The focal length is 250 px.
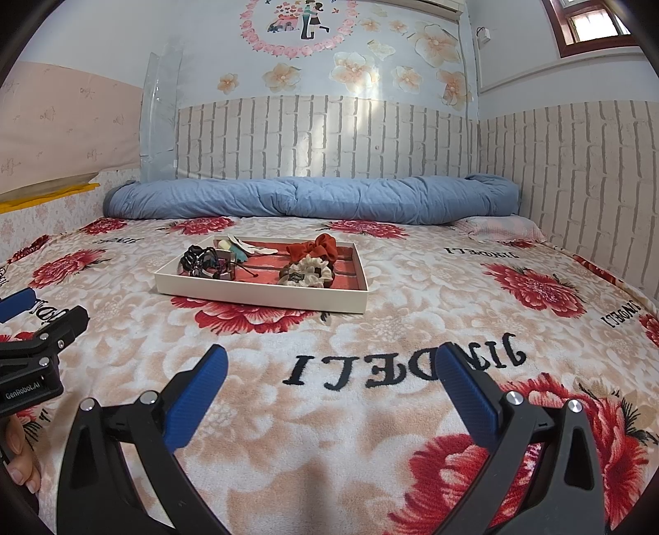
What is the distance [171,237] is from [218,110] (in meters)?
0.957

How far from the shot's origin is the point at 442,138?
1.233 meters

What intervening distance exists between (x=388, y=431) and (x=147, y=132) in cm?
178.6

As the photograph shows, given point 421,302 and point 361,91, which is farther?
point 361,91

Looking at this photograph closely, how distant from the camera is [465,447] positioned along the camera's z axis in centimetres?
13.5

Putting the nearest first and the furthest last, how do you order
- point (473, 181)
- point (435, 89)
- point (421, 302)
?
point (421, 302) < point (473, 181) < point (435, 89)

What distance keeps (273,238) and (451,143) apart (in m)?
1.281

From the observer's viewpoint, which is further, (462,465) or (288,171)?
(288,171)

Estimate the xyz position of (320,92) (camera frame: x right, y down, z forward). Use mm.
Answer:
(-57, -961, 1134)

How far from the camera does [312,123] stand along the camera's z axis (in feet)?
3.943

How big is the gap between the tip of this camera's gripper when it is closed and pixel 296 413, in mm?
95

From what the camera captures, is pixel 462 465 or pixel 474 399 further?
pixel 462 465

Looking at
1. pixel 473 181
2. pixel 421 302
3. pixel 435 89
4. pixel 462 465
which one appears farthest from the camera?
pixel 435 89

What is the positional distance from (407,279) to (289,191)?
0.668 m

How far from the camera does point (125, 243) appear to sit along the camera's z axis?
587 millimetres

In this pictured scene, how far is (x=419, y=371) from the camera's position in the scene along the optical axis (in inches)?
9.09

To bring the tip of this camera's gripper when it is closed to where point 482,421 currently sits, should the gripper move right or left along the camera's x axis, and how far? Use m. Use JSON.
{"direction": "right", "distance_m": 0.045}

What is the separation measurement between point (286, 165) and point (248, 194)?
1.502 feet

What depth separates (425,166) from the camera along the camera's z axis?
4.259 ft

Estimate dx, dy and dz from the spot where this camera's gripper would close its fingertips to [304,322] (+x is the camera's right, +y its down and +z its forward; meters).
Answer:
(-0.034, 0.030, 0.189)

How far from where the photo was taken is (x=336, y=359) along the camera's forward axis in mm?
253

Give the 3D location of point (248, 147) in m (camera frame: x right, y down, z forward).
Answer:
(-0.451, -0.672, 1.232)

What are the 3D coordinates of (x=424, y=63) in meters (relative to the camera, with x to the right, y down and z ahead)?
(0.558, -1.225, 1.054)

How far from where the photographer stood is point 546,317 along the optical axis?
31.3cm

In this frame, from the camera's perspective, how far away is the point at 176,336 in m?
0.255

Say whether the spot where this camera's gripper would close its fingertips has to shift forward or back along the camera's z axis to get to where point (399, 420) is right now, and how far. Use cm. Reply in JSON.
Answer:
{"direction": "forward", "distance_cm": 4.3}

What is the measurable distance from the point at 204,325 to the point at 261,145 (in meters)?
1.229
